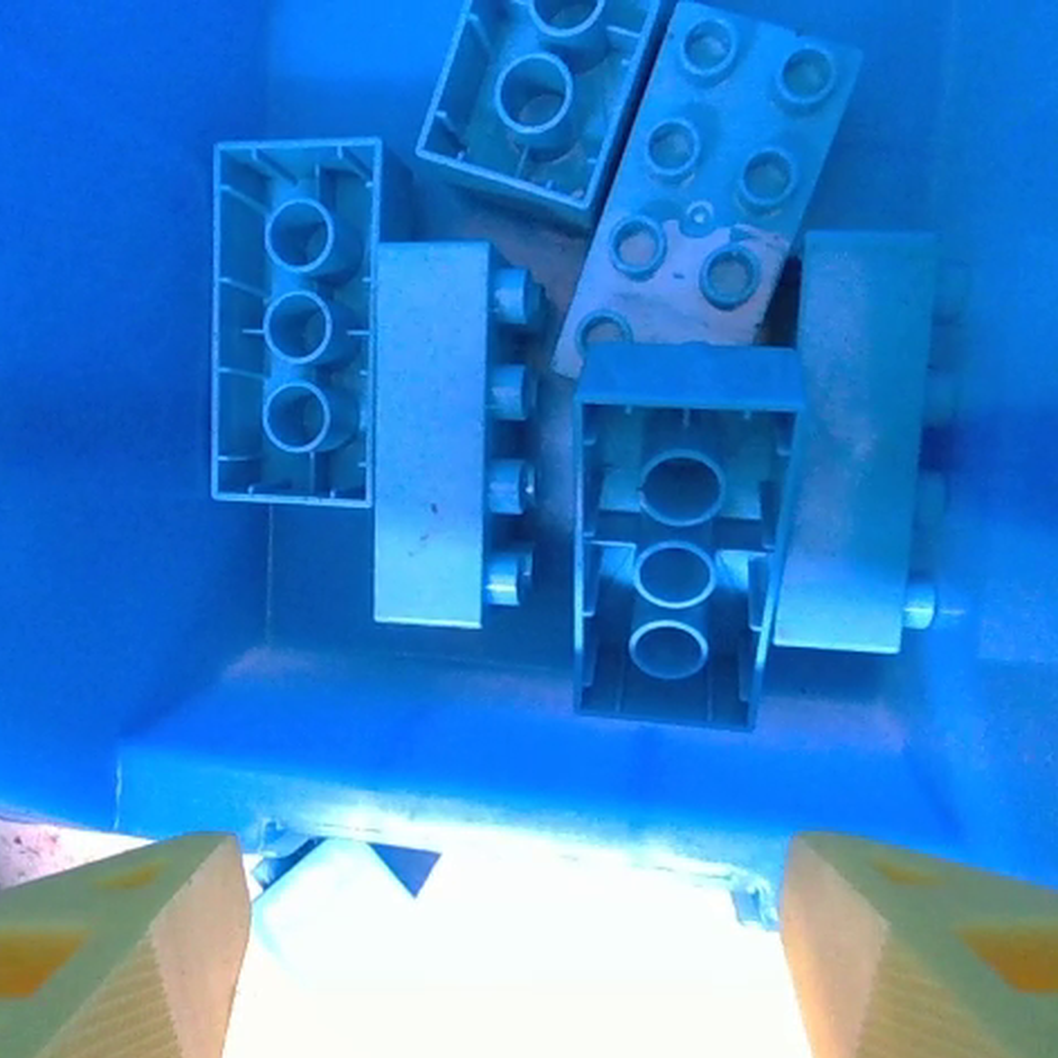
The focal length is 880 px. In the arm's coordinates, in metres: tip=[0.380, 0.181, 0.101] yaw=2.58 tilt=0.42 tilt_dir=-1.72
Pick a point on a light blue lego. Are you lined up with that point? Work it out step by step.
Light blue lego: pixel (544, 77)
Where the gripper would land: (565, 743)
Gap right in the image ≈ -0.004 m
Gap up in the image ≈ 0.110 m
Image right, in the arm's axes = (cos(yaw), sin(yaw)) = (cos(2.58), sin(2.58)) = (-0.846, 0.533)
Image up, in the arm's axes = (-sin(yaw), cos(yaw)) = (-0.533, -0.846)
Move = gap right * image right + gap up * image up = -0.004 * (-0.846, 0.533) + 0.110 * (-0.533, -0.846) = (-0.055, -0.095) m
New position = tip + move = (0.380, 0.181) + (-0.055, -0.095) = (0.325, 0.086) m
Distance to move = sqrt((-0.055)^2 + (-0.095)^2) = 0.110 m
Lined up (within 0.02 m)? 0.110 >= 0.02, so no
